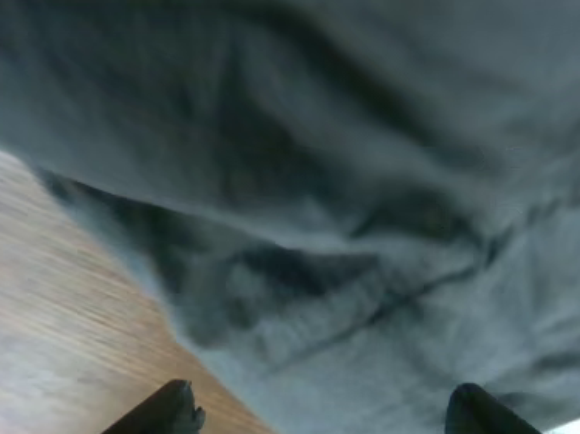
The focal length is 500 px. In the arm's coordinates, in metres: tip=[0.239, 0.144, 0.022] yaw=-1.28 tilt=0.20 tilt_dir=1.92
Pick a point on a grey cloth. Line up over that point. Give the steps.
Grey cloth: at (341, 226)
Where the gripper would land: (346, 312)
Gap right in the image ≈ -0.001 m
Gap up in the image ≈ 0.023 m
Image right, in the arm's axes = (cos(yaw), sin(yaw)) = (cos(-1.28), sin(-1.28)) = (0.287, -0.958)
Image up, in the arm's axes = (-sin(yaw), cos(yaw)) = (0.958, 0.287)
Move = gap right * image right + gap up * image up = -0.001 * (0.287, -0.958) + 0.023 * (0.958, 0.287) = (0.022, 0.008) m
Goal = tip + move = (0.239, 0.144) + (0.022, 0.008) = (0.261, 0.152) m
Length of the move = sqrt(0.022^2 + 0.008^2) = 0.023 m
Lined up to begin with (within 0.02 m)? 0.023 >= 0.02, so no
